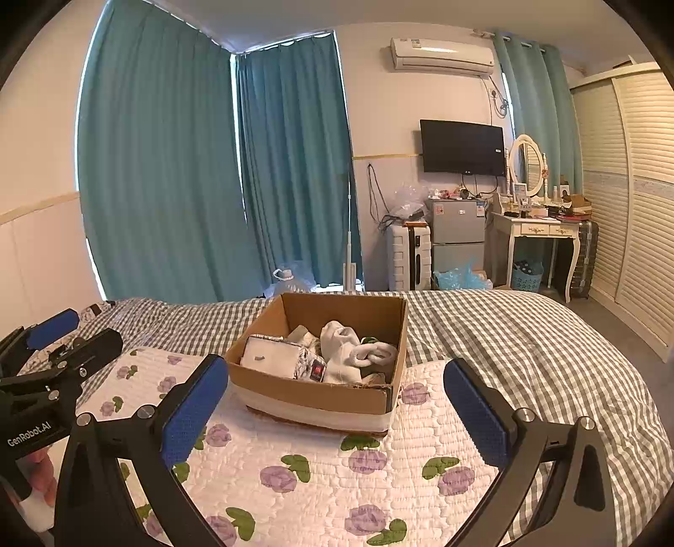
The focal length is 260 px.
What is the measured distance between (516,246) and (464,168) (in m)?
0.762

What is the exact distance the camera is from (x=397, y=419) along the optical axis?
1.048 feet

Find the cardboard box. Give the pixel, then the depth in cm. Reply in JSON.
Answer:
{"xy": [320, 391], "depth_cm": 26.3}

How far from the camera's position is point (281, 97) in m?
1.788

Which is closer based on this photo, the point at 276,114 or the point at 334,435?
the point at 334,435

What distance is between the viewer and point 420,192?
1.772 metres

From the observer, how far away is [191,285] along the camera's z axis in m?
1.387

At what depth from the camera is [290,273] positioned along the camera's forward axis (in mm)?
1654

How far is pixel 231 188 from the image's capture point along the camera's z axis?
1860 millimetres

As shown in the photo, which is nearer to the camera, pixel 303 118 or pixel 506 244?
pixel 506 244

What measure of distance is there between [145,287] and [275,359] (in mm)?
1154

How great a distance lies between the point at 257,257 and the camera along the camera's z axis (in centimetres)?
226.0

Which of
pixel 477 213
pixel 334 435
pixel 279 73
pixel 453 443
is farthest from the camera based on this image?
pixel 279 73

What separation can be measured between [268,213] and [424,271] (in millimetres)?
1370

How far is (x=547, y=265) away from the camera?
1.796 m

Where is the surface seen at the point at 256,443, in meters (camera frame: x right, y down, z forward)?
(-0.112, 0.224, 0.299)

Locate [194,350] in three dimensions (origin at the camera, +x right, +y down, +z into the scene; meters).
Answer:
(-0.313, 0.149, 0.496)

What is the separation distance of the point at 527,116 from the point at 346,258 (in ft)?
6.843

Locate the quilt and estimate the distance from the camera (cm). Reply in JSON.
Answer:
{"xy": [320, 476], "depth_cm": 25.4}
